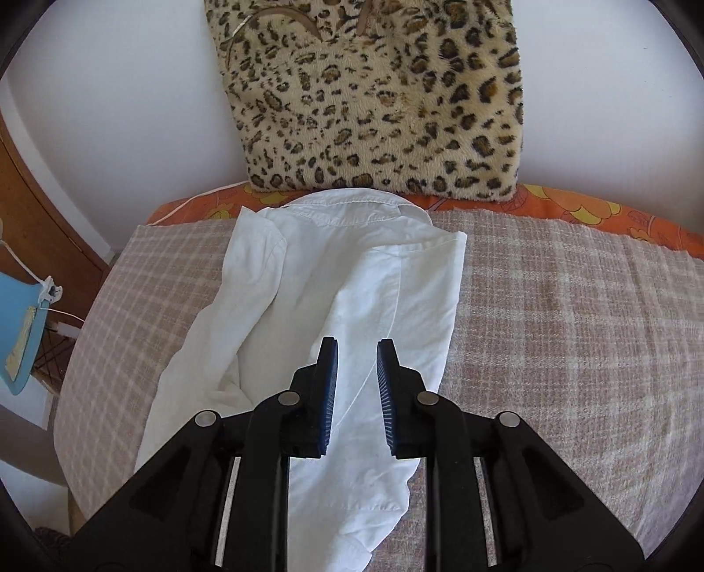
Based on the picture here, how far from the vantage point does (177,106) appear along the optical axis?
1.141ft

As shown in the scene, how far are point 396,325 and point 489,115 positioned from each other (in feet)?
0.683

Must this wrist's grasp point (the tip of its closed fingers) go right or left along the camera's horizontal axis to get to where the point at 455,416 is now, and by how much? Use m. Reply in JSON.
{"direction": "right", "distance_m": 0.030}

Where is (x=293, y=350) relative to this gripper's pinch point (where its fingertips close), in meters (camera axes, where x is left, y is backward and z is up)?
(0.049, -0.079, -0.018)

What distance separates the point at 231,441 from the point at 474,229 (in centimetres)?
24.7

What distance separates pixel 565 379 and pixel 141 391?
1.351 feet

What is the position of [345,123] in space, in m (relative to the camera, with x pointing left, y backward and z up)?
(0.009, -0.261, 0.172)

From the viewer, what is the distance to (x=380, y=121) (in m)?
0.248

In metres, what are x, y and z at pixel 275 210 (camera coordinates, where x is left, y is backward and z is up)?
(0.085, -0.282, 0.077)

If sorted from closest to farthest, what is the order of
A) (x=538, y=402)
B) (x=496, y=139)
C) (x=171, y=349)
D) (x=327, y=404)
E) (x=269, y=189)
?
(x=327, y=404)
(x=538, y=402)
(x=496, y=139)
(x=171, y=349)
(x=269, y=189)

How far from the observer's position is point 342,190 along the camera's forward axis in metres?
0.285

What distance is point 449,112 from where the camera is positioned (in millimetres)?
211

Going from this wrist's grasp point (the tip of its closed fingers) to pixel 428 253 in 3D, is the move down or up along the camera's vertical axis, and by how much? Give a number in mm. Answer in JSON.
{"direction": "up", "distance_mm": 60}

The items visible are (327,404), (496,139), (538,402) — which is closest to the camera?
(327,404)

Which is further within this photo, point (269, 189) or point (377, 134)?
point (269, 189)

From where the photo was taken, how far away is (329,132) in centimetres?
27.4

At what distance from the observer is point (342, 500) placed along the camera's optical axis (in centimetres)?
13.6

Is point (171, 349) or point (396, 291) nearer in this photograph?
point (396, 291)

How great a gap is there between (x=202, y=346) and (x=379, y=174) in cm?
24.7

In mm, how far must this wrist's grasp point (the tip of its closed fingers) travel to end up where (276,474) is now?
81

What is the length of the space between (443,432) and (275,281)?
0.208 metres

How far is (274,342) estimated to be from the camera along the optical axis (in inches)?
8.49

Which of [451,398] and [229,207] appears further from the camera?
[229,207]

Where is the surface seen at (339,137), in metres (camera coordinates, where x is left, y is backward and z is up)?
(0.016, -0.274, 0.160)

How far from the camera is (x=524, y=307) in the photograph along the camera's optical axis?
186 mm

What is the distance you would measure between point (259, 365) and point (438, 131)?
269mm

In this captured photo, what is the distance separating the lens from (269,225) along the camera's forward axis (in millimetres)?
257
